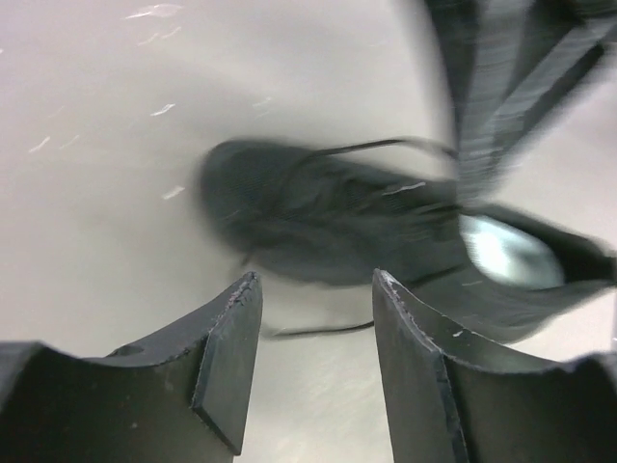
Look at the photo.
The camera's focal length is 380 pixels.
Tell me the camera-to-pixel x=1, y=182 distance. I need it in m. 0.273 m
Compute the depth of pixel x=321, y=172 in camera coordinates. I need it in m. 0.240 m
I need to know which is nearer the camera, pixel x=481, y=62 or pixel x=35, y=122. pixel x=481, y=62
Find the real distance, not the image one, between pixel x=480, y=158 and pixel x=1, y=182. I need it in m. 0.321 m
